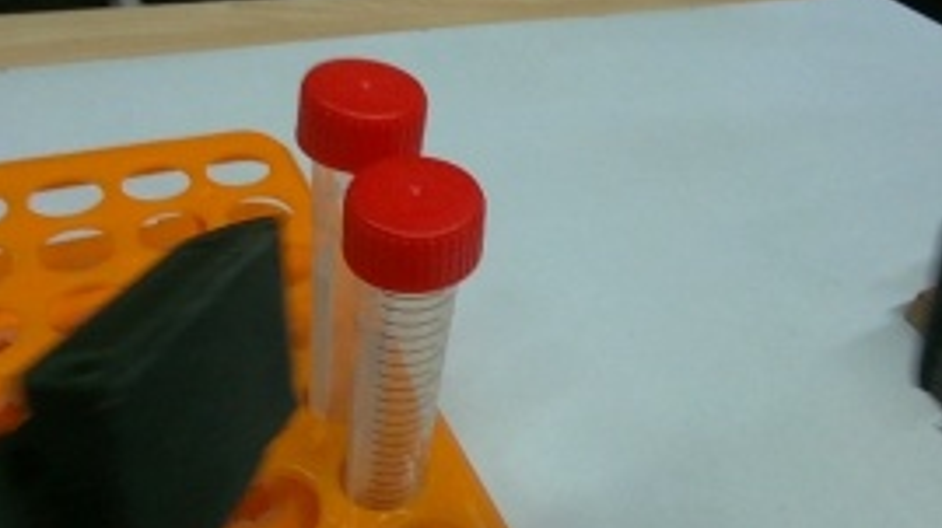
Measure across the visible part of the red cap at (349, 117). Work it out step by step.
Actual size ≈ 2.0 cm
Endpoints: (299, 117), (425, 117)
Size in pixels = 425 - 299 = 126 px
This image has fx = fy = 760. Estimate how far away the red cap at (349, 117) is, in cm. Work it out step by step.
Distance = focal length · actual size / size in pixels = 760 · 2.0 / 126 = 12.1 cm
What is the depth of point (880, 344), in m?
0.286
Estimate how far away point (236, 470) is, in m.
0.077
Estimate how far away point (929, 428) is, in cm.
25.8
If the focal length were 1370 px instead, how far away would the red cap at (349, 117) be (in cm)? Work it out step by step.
Distance = focal length · actual size / size in pixels = 1370 · 2.0 / 126 = 21.7 cm
